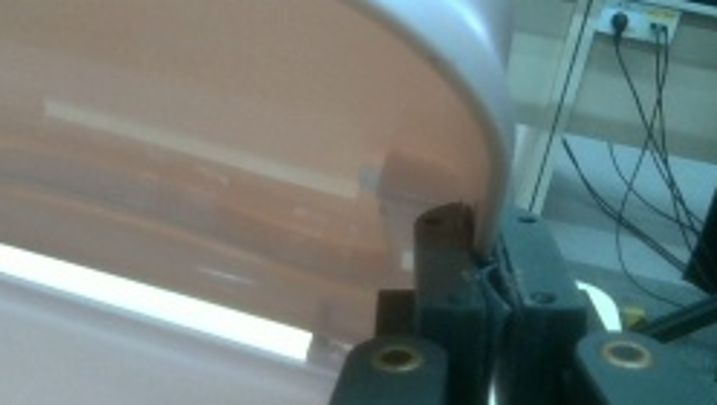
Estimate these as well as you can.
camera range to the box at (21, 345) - 9.1 in
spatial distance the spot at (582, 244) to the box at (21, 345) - 63.2 in
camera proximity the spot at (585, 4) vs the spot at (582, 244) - the spot at (585, 4)
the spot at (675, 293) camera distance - 58.7 in
